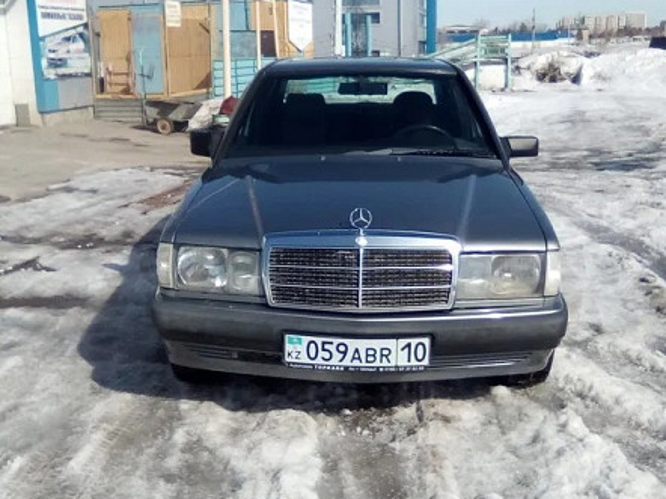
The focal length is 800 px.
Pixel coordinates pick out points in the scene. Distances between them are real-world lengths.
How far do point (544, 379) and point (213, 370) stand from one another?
161cm

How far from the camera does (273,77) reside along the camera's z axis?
521cm

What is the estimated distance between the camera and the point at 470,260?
11.2 feet

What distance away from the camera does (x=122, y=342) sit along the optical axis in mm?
4678

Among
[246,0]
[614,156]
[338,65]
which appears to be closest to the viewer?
[338,65]

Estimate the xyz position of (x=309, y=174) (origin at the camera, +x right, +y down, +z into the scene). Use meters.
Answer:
(-0.12, -0.40, 4.22)

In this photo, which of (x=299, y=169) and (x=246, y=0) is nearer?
(x=299, y=169)

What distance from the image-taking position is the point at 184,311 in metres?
3.55

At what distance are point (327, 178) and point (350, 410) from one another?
46.0 inches

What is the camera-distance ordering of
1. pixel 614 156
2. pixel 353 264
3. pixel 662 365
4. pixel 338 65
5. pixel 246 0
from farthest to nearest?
pixel 246 0 → pixel 614 156 → pixel 338 65 → pixel 662 365 → pixel 353 264

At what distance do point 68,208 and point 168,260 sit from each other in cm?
527

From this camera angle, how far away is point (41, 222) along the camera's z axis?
7797mm

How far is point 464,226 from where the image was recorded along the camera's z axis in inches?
139

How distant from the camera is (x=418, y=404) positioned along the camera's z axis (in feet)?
12.7

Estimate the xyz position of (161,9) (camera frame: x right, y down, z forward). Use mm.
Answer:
(-3624, -5079, 16966)

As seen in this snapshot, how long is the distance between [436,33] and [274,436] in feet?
162

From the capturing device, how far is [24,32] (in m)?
14.8

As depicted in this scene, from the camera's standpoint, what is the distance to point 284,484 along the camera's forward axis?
3.15 meters

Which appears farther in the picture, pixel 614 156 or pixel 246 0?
pixel 246 0

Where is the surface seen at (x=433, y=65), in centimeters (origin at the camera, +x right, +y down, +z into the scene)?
(67, -124, 538)

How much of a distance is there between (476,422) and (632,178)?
721 cm

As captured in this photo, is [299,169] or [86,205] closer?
[299,169]

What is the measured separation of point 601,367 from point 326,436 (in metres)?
1.63
